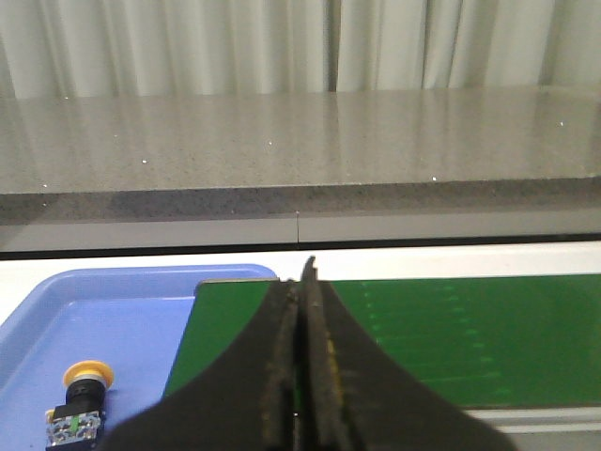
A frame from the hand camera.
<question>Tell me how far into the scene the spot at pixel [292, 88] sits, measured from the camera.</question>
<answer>~115.8 cm</answer>
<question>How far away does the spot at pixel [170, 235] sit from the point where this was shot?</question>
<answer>~62.6 cm</answer>
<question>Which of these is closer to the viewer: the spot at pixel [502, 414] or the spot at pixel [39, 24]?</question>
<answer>The spot at pixel [502, 414]</answer>
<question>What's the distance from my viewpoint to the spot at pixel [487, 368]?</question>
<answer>~33.2 cm</answer>
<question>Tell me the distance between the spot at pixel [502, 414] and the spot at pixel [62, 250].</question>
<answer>~56.6 cm</answer>
